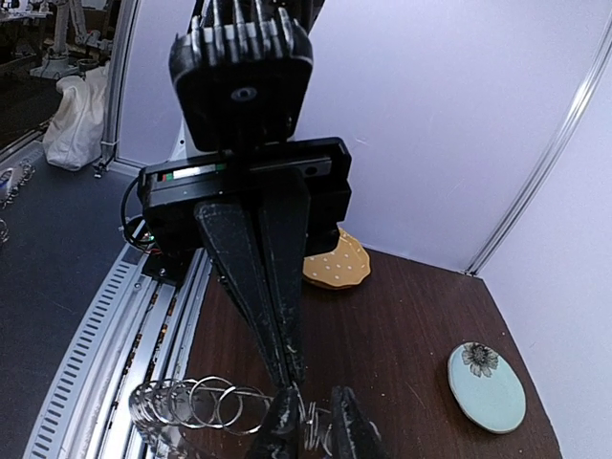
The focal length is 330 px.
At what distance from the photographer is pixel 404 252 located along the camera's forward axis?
0.85 metres

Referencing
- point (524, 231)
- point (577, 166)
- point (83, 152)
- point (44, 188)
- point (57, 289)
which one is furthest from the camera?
point (524, 231)

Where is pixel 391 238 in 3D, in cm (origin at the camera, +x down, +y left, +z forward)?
(3.0, -21.0, 81.8)

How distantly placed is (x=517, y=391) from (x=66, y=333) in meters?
0.76

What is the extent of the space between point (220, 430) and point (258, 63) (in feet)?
1.27

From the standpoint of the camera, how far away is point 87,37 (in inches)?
31.89

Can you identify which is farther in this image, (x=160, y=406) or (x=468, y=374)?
(x=468, y=374)

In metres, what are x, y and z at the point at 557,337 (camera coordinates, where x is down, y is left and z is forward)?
(0.240, -0.540, 0.536)

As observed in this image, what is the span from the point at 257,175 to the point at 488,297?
2.682 feet

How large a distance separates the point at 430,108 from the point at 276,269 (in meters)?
0.63

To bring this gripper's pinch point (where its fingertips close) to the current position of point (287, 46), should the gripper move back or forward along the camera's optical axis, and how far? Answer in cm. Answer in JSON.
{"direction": "back", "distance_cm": 2.6}

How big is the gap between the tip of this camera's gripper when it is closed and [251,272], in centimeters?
5.2

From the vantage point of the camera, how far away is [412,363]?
1.648 ft

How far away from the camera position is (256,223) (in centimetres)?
13.0

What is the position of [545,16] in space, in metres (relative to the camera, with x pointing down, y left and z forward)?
(-0.464, -0.520, 0.479)

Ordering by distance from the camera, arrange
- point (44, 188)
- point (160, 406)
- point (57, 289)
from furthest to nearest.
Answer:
point (44, 188), point (57, 289), point (160, 406)

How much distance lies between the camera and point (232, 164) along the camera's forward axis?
138 mm

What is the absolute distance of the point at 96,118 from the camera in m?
0.55

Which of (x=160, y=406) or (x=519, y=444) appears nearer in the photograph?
(x=160, y=406)

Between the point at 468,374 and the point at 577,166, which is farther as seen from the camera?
the point at 577,166

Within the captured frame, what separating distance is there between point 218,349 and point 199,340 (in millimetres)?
29

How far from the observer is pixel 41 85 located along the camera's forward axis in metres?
0.80

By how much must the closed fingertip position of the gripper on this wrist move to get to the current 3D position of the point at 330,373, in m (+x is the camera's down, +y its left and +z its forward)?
(0.159, -0.028, 0.349)

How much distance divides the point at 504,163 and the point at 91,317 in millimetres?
894

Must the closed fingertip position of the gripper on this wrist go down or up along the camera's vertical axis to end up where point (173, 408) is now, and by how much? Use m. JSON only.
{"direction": "down", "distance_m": 0.158}

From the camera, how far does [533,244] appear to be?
0.69 metres

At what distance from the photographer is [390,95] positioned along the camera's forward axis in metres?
0.61
